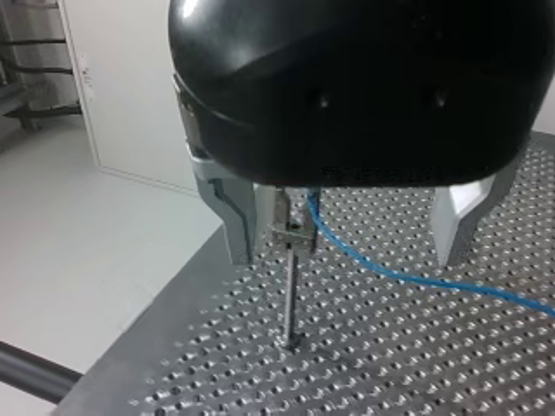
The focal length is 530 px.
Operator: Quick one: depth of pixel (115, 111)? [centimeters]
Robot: 176.8 centimeters
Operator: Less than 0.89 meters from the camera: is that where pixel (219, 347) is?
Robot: yes
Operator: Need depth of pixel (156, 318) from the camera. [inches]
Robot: 18.4 inches
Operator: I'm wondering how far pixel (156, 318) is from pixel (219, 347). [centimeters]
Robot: 6.5 centimeters
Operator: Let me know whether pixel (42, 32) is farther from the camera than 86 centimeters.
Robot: yes
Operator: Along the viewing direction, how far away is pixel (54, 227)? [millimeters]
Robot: 1711 millimeters
